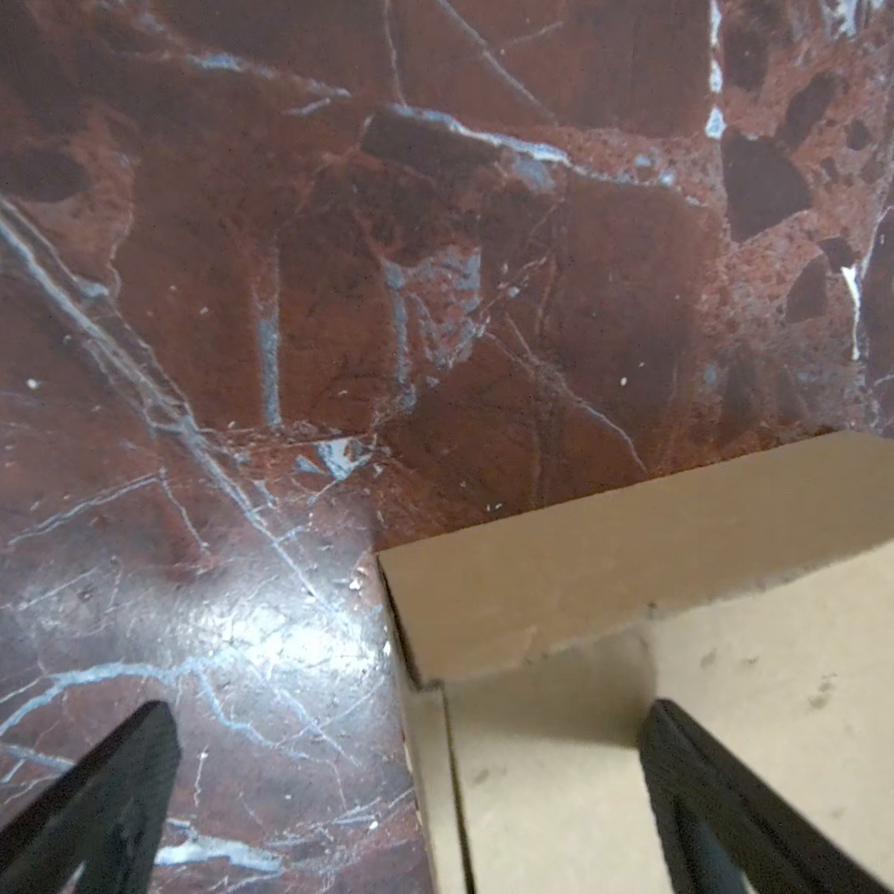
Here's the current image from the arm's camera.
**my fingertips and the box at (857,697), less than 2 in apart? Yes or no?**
No.

